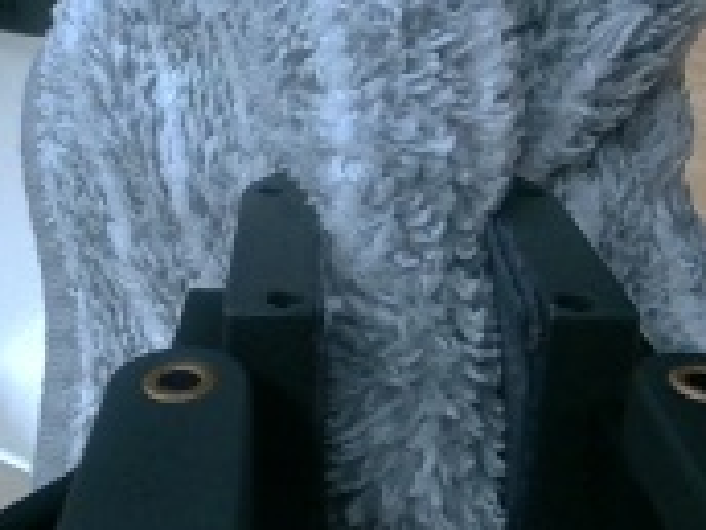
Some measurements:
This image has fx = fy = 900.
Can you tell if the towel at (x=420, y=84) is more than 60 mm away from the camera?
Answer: Yes.
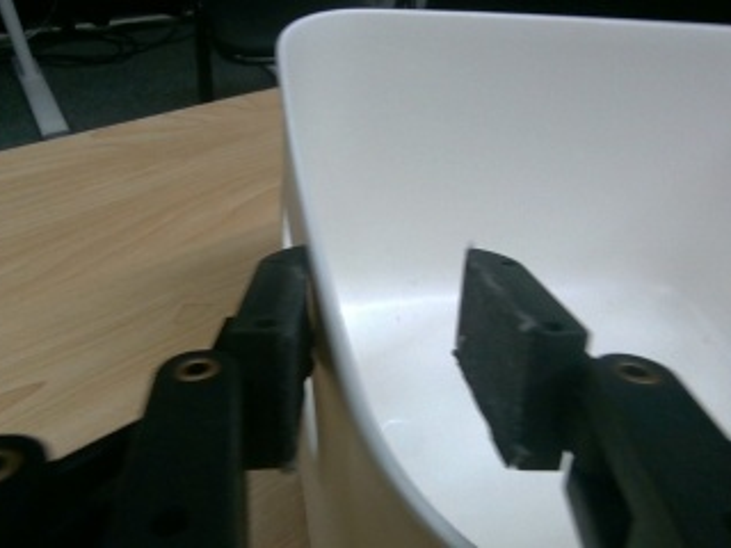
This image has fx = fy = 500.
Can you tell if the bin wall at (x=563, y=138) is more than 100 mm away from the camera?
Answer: Yes.
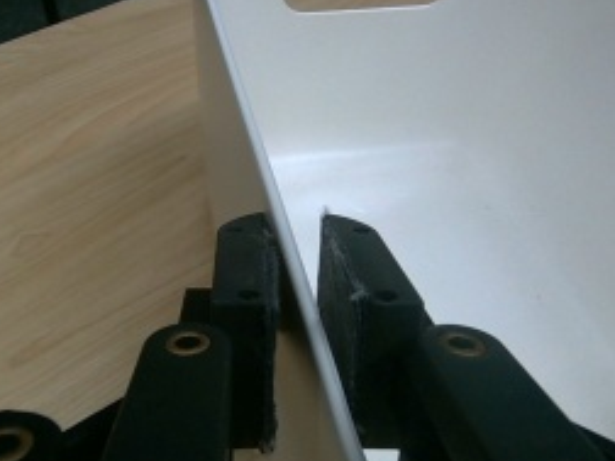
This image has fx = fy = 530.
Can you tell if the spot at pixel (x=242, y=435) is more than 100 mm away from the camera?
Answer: No.
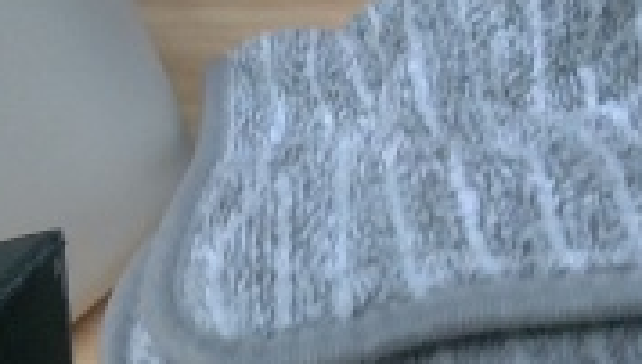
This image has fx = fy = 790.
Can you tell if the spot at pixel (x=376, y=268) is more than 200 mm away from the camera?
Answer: No.
